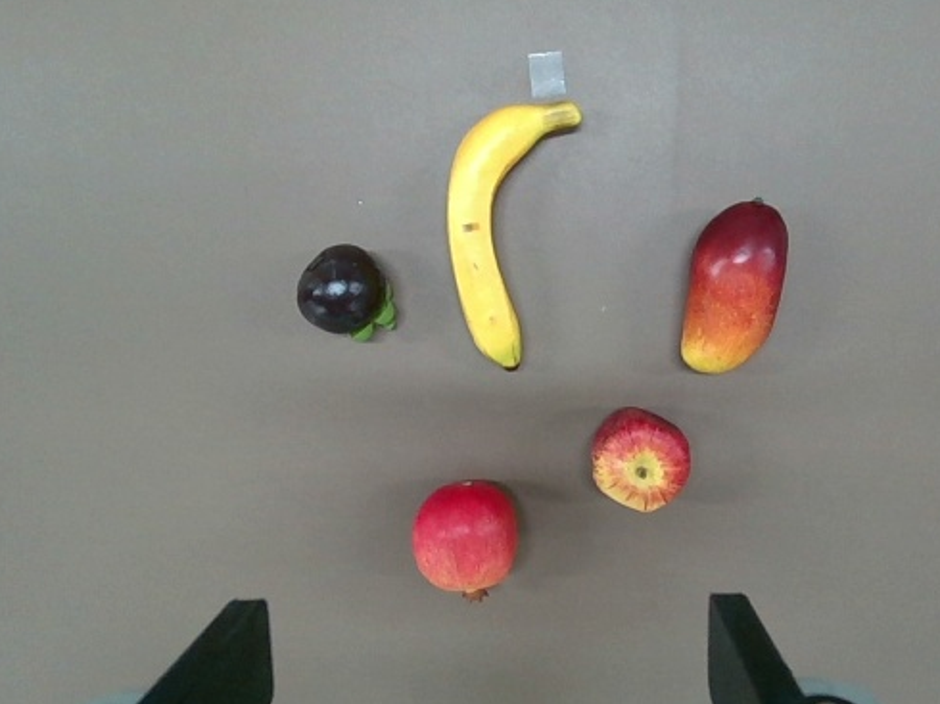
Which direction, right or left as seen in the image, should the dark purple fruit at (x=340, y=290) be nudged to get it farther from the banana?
Left.
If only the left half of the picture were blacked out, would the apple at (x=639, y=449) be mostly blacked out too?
No.
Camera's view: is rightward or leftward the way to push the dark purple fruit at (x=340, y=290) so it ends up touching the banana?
Rightward.
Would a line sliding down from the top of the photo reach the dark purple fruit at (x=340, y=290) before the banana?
No.
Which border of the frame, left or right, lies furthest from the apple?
Left.
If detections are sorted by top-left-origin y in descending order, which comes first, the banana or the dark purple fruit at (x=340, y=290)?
The dark purple fruit.
